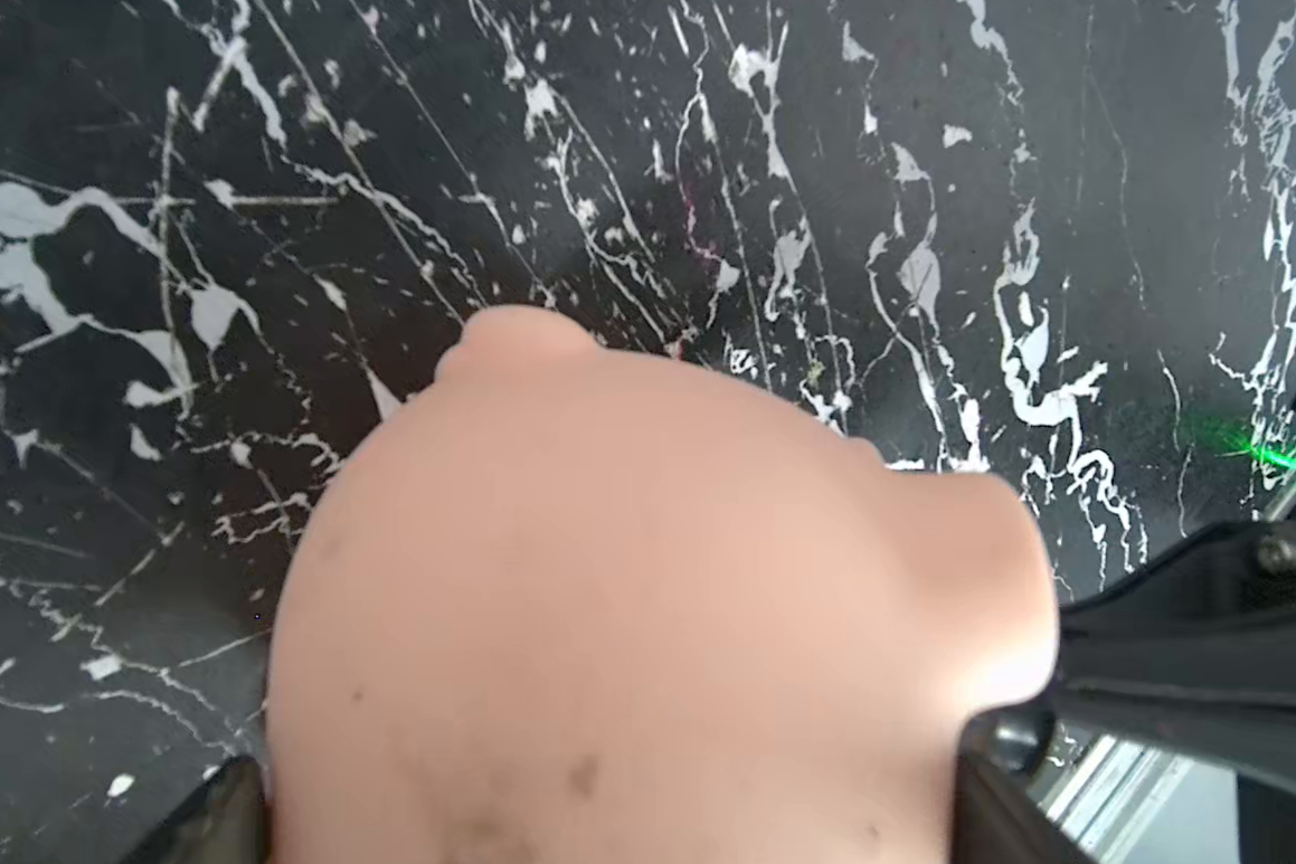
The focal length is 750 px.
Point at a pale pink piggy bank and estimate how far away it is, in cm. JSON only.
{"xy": [604, 623], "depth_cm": 7.7}
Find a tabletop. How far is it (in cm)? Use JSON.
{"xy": [21, 180], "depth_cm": 10.9}
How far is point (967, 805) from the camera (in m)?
0.086
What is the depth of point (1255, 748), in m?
0.106
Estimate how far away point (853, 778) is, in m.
0.078
